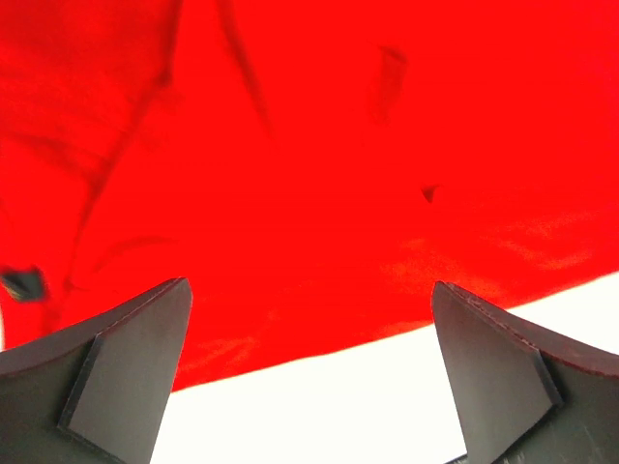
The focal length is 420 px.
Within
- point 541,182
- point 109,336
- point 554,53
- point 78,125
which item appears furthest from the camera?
point 541,182

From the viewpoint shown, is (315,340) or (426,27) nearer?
(426,27)

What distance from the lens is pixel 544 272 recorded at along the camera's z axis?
0.362 meters

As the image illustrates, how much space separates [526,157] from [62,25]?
28.9 centimetres

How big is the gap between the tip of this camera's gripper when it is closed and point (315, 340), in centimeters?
15.7

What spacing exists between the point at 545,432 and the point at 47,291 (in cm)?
22.2

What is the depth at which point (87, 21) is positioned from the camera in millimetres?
172

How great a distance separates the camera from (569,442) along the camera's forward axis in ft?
0.224

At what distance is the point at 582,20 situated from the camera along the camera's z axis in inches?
10.39

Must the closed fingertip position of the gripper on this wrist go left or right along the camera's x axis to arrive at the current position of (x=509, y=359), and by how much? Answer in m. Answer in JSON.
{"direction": "right", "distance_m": 0.044}

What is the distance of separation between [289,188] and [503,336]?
0.160 m

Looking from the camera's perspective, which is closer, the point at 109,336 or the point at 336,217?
the point at 109,336

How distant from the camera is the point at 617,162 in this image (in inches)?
13.26

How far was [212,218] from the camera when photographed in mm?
224

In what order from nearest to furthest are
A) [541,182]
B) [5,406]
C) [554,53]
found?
[5,406], [554,53], [541,182]

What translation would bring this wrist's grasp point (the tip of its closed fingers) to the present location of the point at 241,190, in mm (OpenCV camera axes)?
(-36, -41, 75)

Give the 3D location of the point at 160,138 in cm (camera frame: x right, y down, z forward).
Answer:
(-7.1, -4.4, 19.9)

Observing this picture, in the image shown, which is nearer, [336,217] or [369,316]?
[336,217]

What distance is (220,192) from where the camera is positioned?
220 millimetres

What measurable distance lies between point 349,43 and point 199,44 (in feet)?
0.249

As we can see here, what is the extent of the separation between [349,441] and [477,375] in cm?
29.8

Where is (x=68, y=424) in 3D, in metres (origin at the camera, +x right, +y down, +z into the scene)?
(-0.044, 0.035, 0.076)

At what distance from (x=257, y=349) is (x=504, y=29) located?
0.252m

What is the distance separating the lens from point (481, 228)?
1.017ft

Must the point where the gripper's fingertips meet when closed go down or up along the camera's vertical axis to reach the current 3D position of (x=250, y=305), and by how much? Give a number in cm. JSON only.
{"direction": "down", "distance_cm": 2.7}

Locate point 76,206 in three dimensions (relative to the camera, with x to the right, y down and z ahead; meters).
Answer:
(-0.110, -0.012, 0.198)

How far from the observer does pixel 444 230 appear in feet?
0.976
